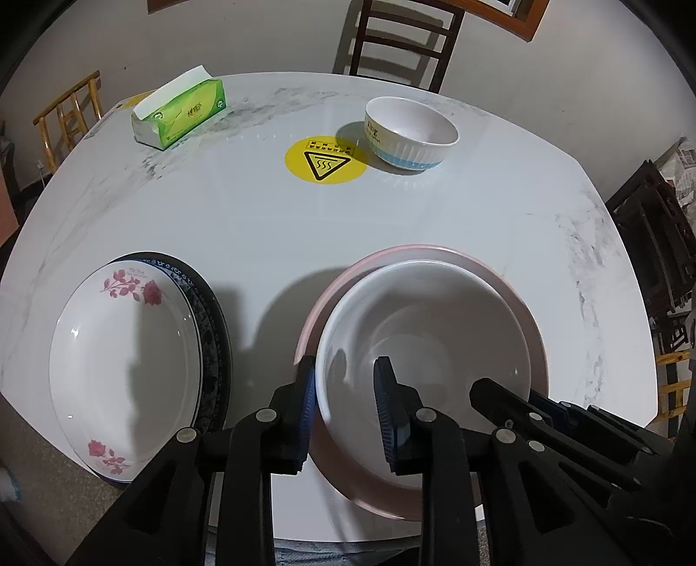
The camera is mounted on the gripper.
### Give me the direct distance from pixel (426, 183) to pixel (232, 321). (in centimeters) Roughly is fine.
Around 26 cm

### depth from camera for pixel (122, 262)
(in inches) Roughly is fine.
Around 6 in

